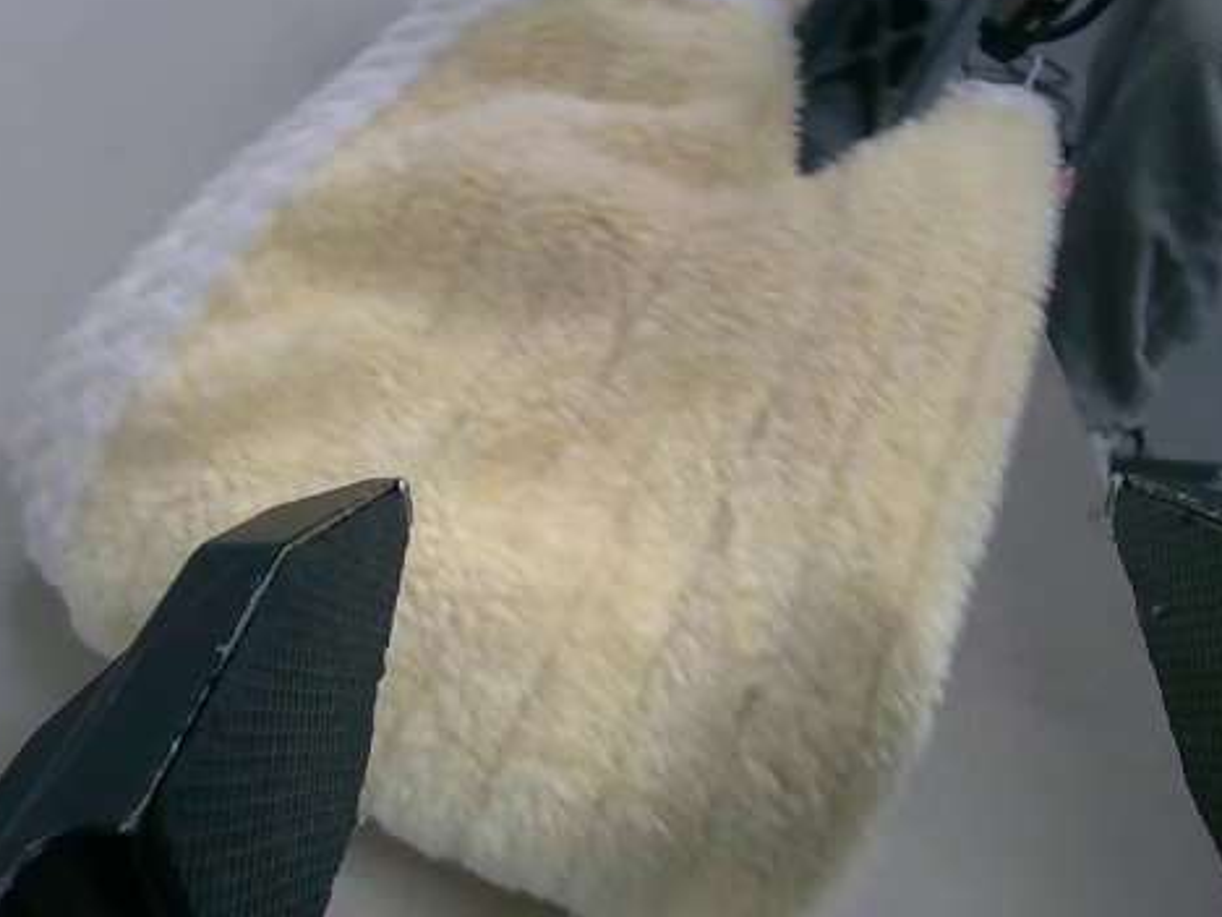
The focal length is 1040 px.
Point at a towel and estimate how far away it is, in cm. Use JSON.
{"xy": [688, 390], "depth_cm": 13.7}
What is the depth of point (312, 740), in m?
0.077
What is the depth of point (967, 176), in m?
0.166
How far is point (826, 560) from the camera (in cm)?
12.4
